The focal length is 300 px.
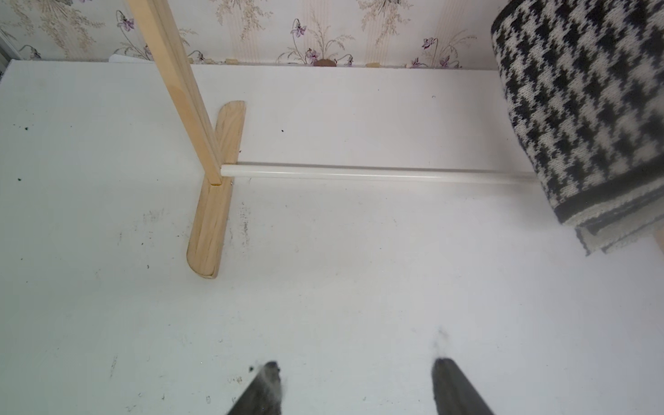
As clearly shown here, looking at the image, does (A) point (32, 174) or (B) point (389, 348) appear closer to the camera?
(B) point (389, 348)

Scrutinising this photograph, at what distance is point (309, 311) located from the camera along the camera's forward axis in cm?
31.4

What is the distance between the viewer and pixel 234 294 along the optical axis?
1.055ft

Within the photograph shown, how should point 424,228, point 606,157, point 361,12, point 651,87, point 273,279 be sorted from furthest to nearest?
point 361,12 → point 424,228 → point 273,279 → point 606,157 → point 651,87

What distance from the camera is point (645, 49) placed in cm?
19.6

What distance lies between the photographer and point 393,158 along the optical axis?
1.354ft

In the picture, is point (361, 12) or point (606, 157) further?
point (361, 12)

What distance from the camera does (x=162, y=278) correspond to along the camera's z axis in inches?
12.85

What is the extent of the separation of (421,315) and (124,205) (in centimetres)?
34.3

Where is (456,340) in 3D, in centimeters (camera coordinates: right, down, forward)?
(12.9, 12.7, 30.3)

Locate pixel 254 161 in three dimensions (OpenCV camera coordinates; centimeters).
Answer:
(-9.6, -5.5, 39.8)

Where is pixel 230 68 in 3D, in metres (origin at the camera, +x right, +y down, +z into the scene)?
(-0.150, -0.197, 0.471)

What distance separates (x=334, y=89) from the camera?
1.529 ft

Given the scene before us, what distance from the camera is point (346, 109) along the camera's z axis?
0.448 meters

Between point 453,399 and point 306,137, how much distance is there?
1.229 ft

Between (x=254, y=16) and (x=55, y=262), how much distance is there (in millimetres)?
372

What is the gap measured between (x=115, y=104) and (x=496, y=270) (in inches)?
20.41

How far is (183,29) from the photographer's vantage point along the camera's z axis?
462 millimetres

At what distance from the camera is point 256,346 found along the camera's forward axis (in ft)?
0.979

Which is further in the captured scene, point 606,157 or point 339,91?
point 339,91

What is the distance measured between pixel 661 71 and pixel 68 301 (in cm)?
51.9

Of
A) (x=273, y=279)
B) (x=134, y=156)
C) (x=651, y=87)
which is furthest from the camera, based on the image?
(x=134, y=156)

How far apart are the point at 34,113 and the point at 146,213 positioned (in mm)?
205
